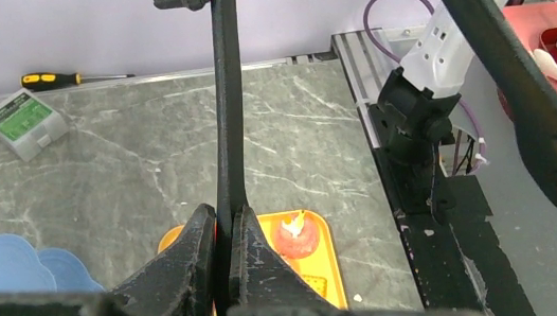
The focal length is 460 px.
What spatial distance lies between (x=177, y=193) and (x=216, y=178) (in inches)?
2.37

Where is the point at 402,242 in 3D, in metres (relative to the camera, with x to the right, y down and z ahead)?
(0.158, 0.108, 0.598)

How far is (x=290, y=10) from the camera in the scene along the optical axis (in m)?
0.798

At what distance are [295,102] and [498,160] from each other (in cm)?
31.1

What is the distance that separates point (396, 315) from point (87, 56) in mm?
866

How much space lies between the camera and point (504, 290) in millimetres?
552

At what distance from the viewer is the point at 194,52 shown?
833 millimetres

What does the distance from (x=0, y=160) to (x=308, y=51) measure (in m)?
0.568

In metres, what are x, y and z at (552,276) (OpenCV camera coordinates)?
(0.325, 0.141, 0.563)

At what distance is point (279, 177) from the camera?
26.13 inches

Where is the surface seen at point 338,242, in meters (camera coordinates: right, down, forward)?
(0.076, 0.109, 0.599)

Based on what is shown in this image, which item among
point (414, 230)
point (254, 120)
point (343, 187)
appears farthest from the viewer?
point (254, 120)

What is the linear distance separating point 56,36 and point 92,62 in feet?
0.247

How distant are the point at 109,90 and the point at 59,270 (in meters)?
0.342

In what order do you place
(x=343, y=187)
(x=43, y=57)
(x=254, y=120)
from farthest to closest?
(x=43, y=57)
(x=254, y=120)
(x=343, y=187)

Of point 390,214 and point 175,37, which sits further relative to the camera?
point 175,37

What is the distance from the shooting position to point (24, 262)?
18.21 inches

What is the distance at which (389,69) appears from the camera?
2.599ft

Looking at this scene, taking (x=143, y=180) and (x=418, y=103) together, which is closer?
(x=418, y=103)

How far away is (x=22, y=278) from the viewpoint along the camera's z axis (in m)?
0.455

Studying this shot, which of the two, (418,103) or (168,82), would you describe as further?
(168,82)

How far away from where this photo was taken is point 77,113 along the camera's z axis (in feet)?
2.465

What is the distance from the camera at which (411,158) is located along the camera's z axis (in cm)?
63.6
